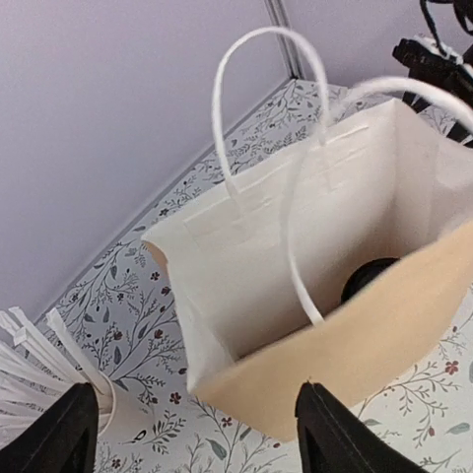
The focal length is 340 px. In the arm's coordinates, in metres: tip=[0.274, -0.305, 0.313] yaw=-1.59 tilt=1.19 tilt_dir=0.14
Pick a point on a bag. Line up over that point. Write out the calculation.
Bag: pixel (377, 186)
Spot straight below the gripper: (299, 446)
Offset right in the picture ~ 0.121 m
Offset up in the picture ~ 0.176 m
Picture right, in the arm's axes = (cos(yaw), sin(yaw)) = (cos(-1.59), sin(-1.59)) = (-0.019, -1.000)
Picture up, in the arm's axes = (-sin(yaw), cos(yaw)) = (1.000, -0.019)
Move = offset right * picture right + offset up * picture up = 0.121 * (-0.019, -1.000) + 0.176 * (1.000, -0.019) = (0.174, -0.124) m
Goal = tip + move = (0.274, -0.305) + (0.174, -0.124) = (0.448, -0.429) m
Length of the move = sqrt(0.174**2 + (-0.124)**2) = 0.214 m
Lined up to begin with (within 0.02 m)? 0.214 >= 0.02, so no
